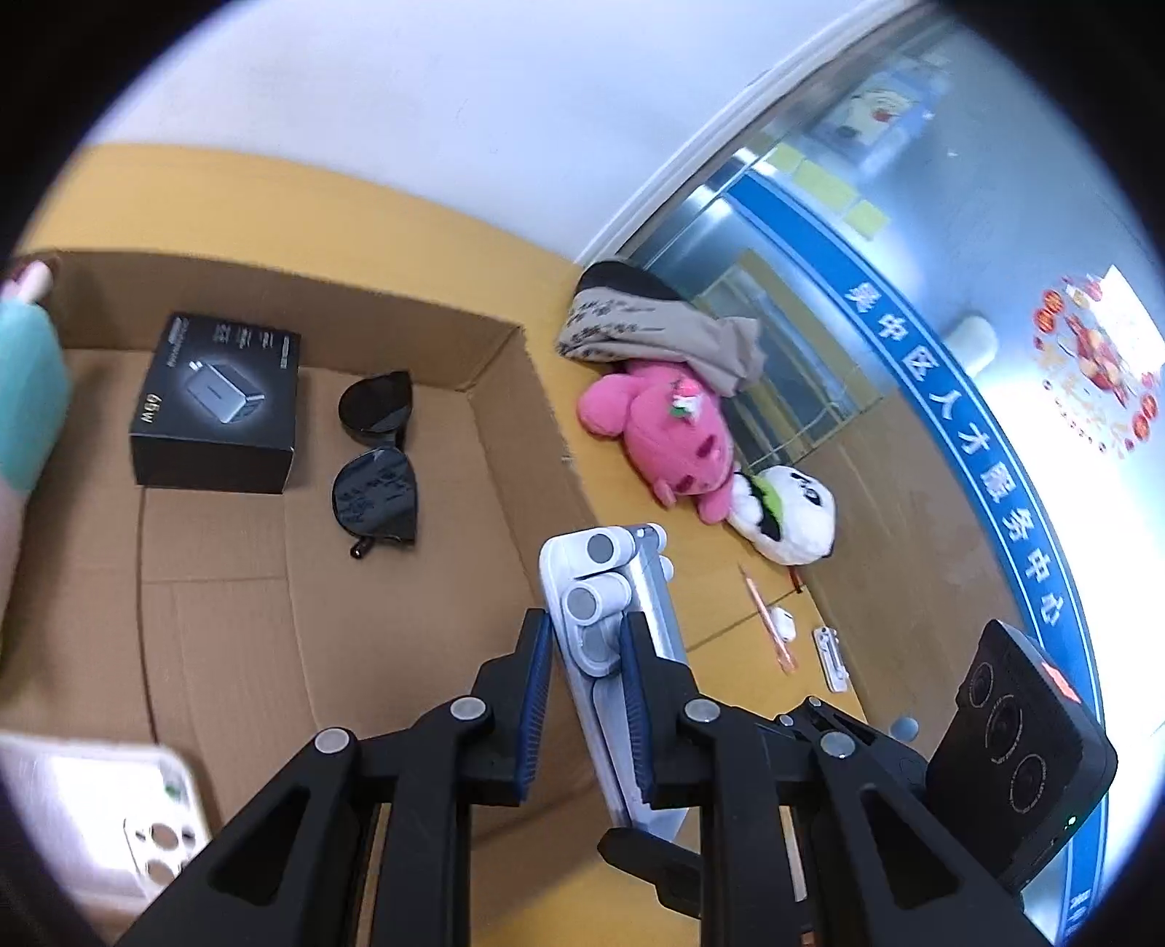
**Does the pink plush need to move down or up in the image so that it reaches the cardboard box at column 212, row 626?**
down

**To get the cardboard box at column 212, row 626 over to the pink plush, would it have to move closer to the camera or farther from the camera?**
farther

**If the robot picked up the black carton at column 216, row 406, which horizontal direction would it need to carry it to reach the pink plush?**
right

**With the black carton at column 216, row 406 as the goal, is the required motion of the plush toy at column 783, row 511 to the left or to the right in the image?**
left

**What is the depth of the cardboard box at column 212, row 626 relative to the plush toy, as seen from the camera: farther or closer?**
closer

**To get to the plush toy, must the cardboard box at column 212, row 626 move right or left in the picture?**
right

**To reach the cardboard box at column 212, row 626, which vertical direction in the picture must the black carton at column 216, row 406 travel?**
down

